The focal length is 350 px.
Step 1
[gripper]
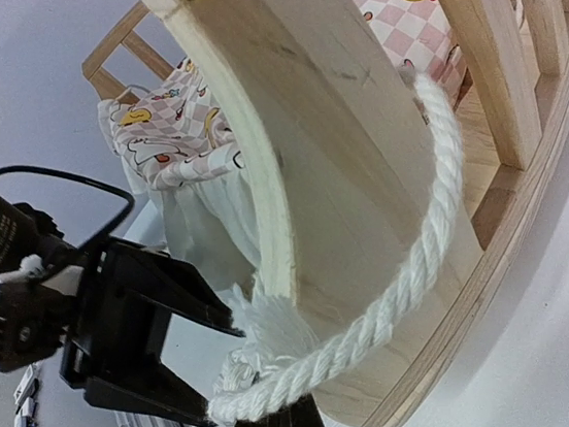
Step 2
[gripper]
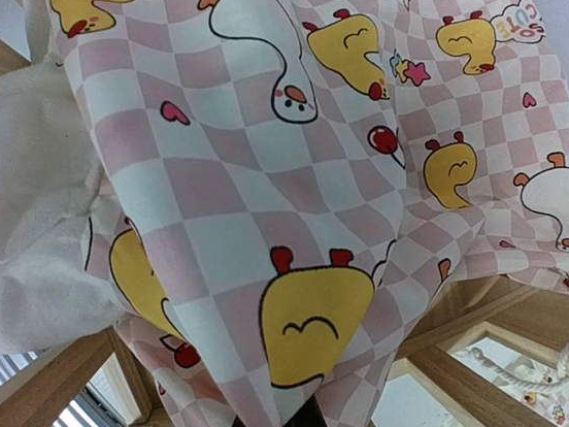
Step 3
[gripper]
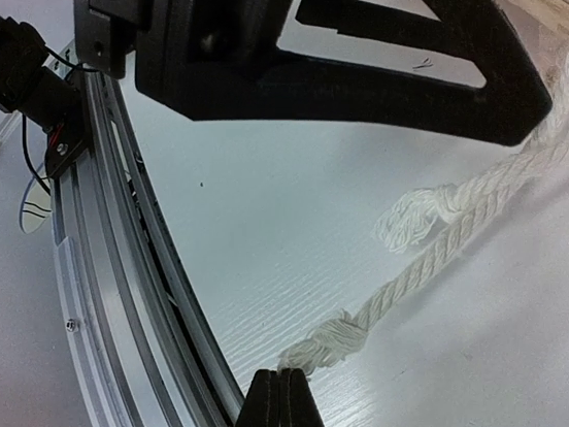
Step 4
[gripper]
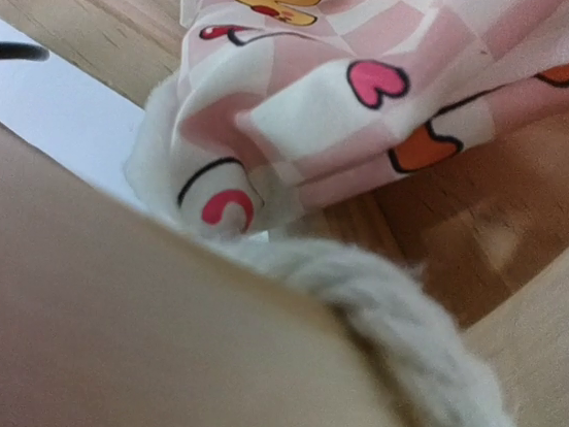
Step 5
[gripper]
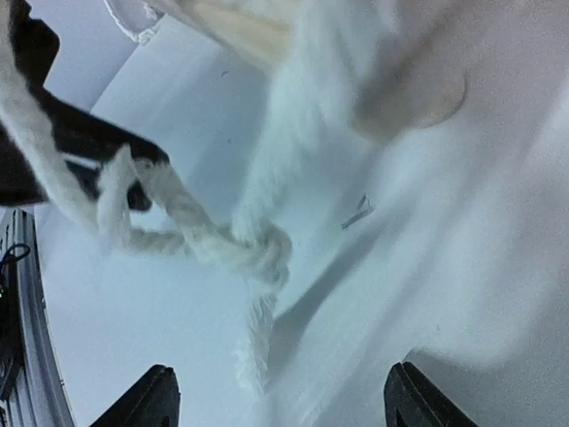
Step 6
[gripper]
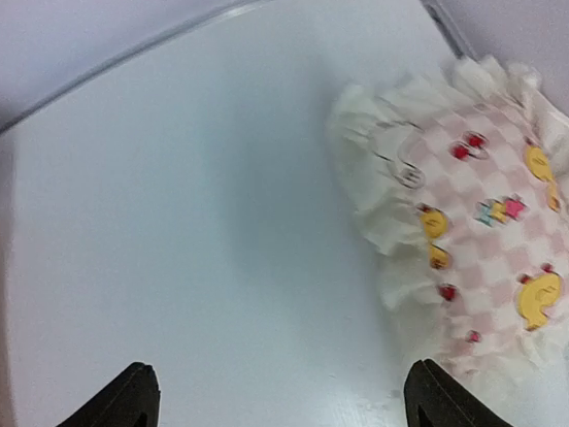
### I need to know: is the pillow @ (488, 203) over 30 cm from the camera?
nope

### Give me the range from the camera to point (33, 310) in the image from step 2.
The image puts point (33, 310) in the image from step 2 at a depth of 12.1 cm.

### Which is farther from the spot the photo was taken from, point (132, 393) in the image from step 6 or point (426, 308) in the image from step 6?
Between point (132, 393) in the image from step 6 and point (426, 308) in the image from step 6, the more distant from the lens is point (426, 308) in the image from step 6.

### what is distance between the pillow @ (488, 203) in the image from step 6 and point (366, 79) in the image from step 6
In the real scene, the pillow @ (488, 203) in the image from step 6 and point (366, 79) in the image from step 6 are separated by 16.6 cm, point to point.

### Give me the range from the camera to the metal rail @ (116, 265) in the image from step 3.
The metal rail @ (116, 265) in the image from step 3 has a depth from the camera of 24.4 cm.

